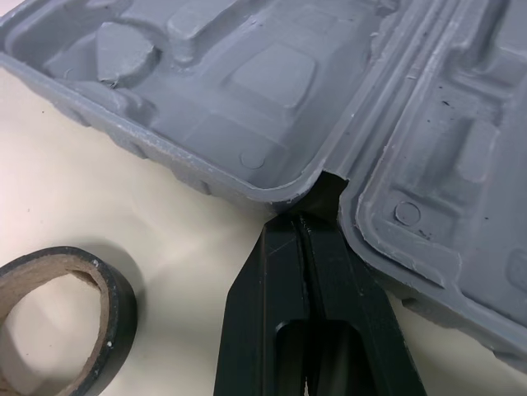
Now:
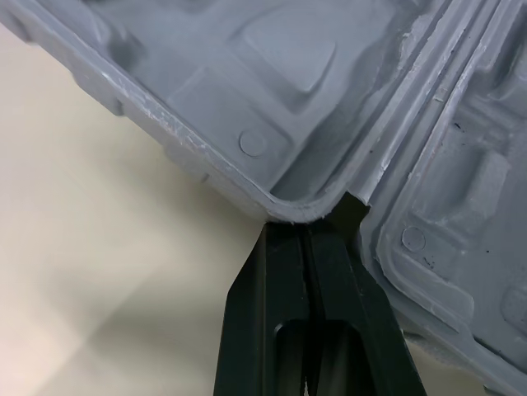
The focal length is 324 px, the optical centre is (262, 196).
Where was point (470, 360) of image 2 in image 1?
moved
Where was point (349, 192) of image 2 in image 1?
moved
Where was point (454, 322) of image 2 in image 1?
moved
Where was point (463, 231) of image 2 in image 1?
moved
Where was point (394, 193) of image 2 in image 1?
moved
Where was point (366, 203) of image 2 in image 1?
moved
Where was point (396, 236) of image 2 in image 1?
moved
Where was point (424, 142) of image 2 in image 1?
moved
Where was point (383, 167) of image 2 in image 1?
moved
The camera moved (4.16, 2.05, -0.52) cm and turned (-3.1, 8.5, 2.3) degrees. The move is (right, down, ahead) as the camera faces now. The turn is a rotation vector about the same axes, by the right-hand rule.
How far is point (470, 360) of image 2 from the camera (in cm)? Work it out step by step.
Same point in image 1: it moved, so can't triangulate
Estimated depth ≈ 7.8 cm
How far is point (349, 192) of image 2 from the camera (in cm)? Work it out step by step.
Same point in image 1: it moved, so can't triangulate
Estimated depth ≈ 8.2 cm
